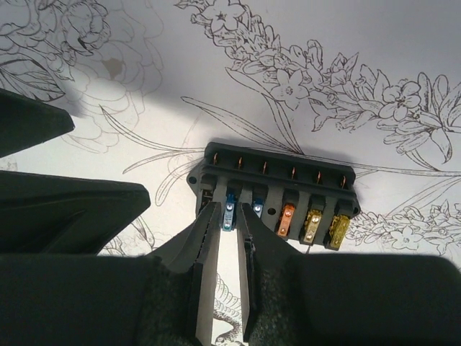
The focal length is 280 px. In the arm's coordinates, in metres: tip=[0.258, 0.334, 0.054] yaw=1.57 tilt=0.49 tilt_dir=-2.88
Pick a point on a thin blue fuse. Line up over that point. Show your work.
Thin blue fuse: at (227, 223)
Spot straight below the gripper: (226, 197)
Gap right in the image ≈ 0.001 m
Gap up in the image ≈ -0.016 m
Image right, in the arm's axes = (cos(yaw), sin(yaw)) = (cos(1.57), sin(1.57)) = (0.001, 1.000)
Image up, in the arm's axes = (-sin(yaw), cos(yaw)) = (-1.000, 0.001)
Move = gap right * image right + gap up * image up = 0.001 * (0.001, 1.000) + (-0.016) * (-1.000, 0.001) = (0.016, 0.001) m
New position = tip + move = (0.258, 0.334) + (0.016, 0.001) = (0.274, 0.335) m
Length of the move = sqrt(0.016^2 + 0.001^2) = 0.016 m
Lined up before moving (within 0.02 m)? 0.016 < 0.02, so yes
